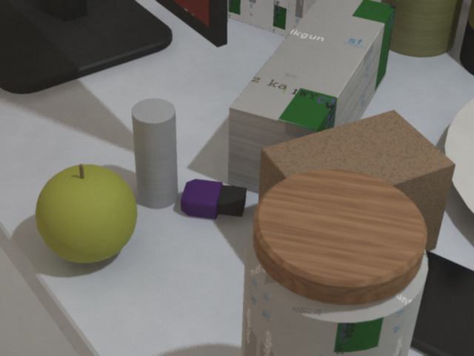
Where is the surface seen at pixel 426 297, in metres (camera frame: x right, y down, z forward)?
(0.119, 0.075, 0.522)

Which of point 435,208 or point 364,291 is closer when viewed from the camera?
point 364,291

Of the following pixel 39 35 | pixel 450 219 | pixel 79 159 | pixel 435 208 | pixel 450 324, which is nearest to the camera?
pixel 450 324

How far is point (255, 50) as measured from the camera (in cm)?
76.7

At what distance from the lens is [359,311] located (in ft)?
1.14

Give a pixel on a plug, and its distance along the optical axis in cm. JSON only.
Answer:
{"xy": [212, 199], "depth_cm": 57.9}

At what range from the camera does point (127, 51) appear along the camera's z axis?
2.433 ft

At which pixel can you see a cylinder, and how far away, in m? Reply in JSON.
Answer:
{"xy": [155, 152], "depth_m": 0.561}

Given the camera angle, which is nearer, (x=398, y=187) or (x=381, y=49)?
(x=398, y=187)

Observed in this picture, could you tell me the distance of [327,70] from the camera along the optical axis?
0.61 meters

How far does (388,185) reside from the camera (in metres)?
0.39

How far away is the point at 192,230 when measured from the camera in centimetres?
57.7

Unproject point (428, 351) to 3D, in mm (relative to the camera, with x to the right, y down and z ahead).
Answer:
(114, 103, 494)

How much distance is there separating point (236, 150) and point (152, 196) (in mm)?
68

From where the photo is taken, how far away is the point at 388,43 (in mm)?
707

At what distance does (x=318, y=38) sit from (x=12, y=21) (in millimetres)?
306

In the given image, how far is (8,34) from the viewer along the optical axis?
2.494ft

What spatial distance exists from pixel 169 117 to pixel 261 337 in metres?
0.21

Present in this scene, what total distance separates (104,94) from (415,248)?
41.1cm
